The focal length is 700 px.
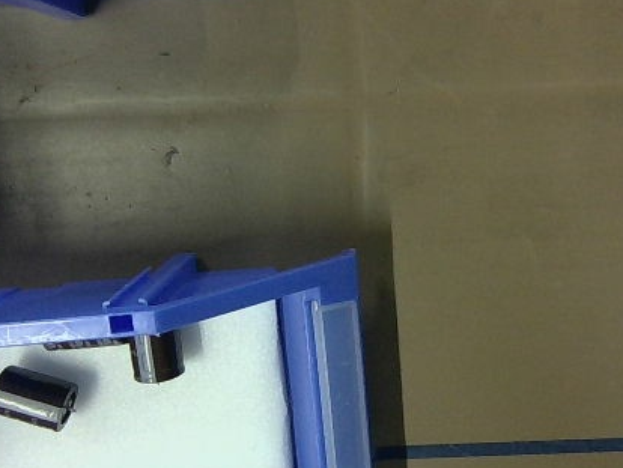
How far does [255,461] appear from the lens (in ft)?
1.474

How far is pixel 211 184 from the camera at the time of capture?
444 millimetres

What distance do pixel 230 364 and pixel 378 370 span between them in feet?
0.324

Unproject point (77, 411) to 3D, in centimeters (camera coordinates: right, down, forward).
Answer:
(-14.8, 11.3, 44.8)

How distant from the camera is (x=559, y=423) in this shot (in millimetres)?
466

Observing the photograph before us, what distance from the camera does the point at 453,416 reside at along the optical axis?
1.532 ft

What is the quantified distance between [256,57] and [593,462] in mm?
353

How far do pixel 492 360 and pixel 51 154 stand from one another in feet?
1.029

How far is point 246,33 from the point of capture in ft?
1.401

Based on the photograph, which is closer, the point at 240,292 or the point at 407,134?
the point at 240,292

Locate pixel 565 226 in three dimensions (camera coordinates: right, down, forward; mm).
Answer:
(163, -5, 441)

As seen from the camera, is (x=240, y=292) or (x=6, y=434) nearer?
(x=240, y=292)

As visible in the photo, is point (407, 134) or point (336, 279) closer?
point (336, 279)

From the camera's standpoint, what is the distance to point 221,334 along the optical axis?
1.427 ft

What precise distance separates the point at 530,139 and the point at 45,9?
0.294m

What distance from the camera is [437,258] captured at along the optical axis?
44.8 centimetres

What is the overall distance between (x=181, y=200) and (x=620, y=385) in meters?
0.317

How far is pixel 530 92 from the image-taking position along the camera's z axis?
42.7cm

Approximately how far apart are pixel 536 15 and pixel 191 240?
255mm

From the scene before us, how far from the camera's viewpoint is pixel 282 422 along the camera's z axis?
444 mm

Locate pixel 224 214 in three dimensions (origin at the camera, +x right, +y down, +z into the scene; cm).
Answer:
(-5.5, -1.2, 44.7)
